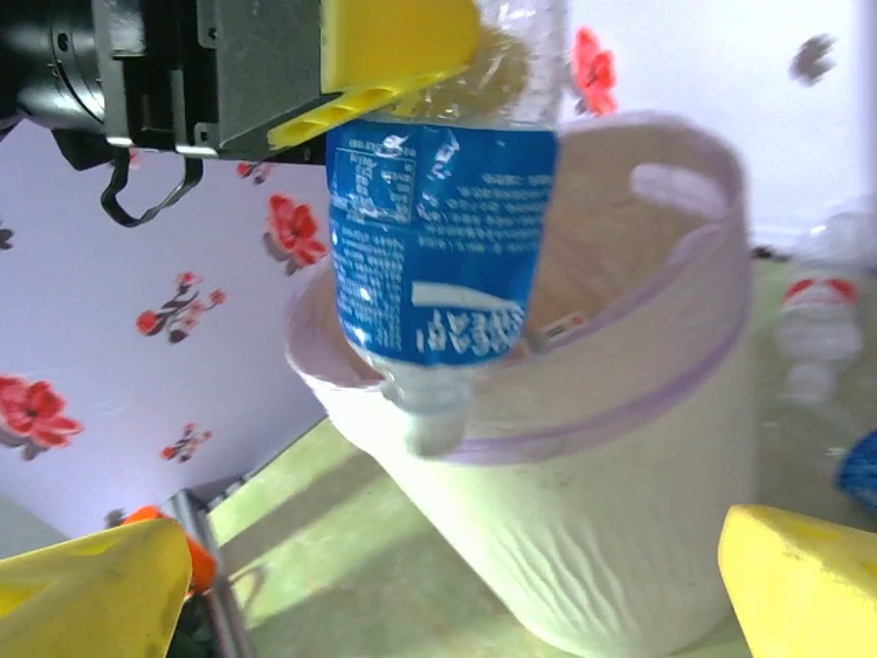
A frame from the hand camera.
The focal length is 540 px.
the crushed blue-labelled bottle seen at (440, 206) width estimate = 58mm.
